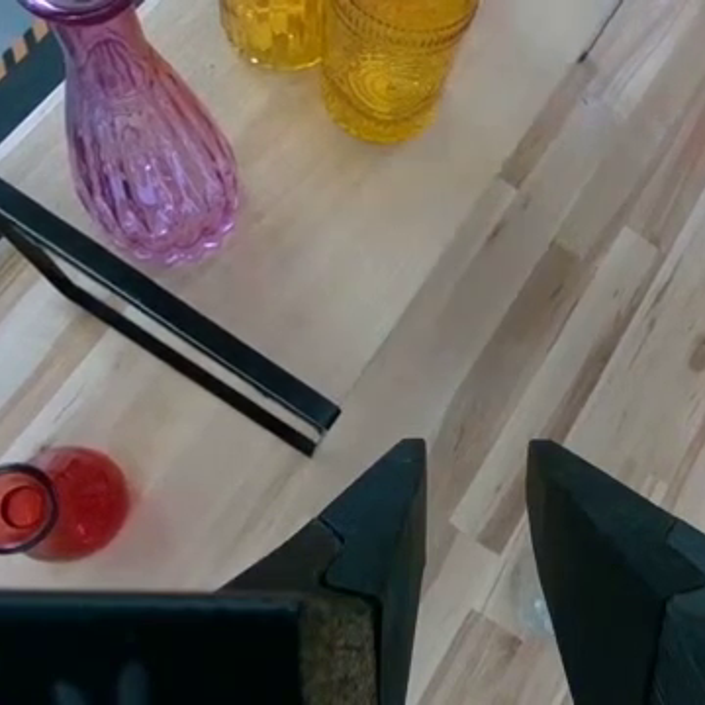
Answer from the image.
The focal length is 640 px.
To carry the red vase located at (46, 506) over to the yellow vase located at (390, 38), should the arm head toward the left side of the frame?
no
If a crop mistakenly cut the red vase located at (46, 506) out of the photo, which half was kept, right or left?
right
